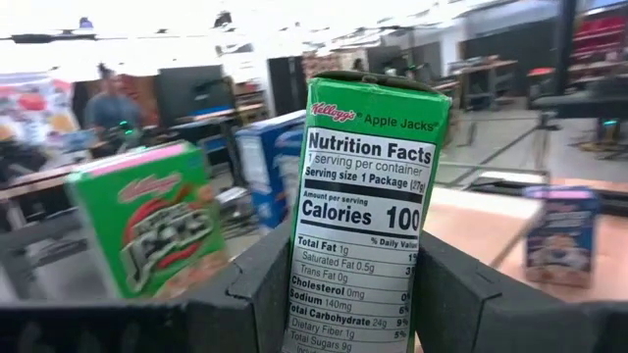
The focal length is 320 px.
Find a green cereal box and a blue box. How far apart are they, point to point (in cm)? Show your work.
Green cereal box: pixel (140, 191), depth ≈ 19.0 cm
Blue box: pixel (561, 235), depth ≈ 39.0 cm
Offset across the image ≈ 41.5 cm
Depth offset = 39.0 − 19.0 = 20.0 cm
Straight-line distance = √(offset across the image² + depth offset²) = √(41.5² + 20.0²) = 46.1 cm
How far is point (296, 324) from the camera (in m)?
0.088
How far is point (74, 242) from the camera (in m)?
2.428
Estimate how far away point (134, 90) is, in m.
3.183
